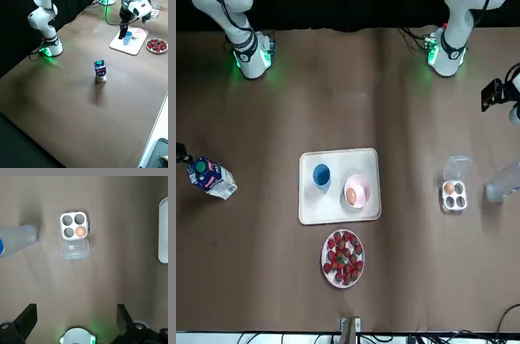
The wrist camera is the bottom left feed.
1. how much up/down does the arm need to go, in the gripper frame, to face the egg at (80, 232) straight on
Roughly is fine.
12cm up.
2. Tell me whether the jaws would still fall short of the egg at (80, 232) once pushed 20cm along their axis.
Yes.
